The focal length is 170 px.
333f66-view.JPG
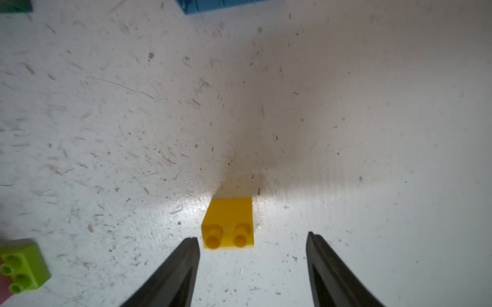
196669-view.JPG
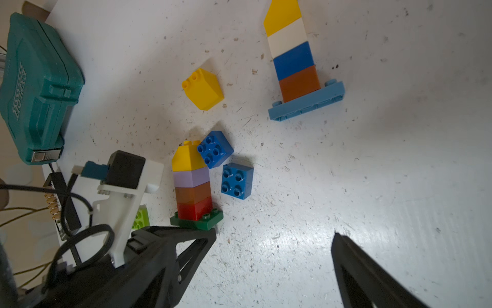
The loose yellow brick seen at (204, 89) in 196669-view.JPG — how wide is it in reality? Probably around 4.1 cm.
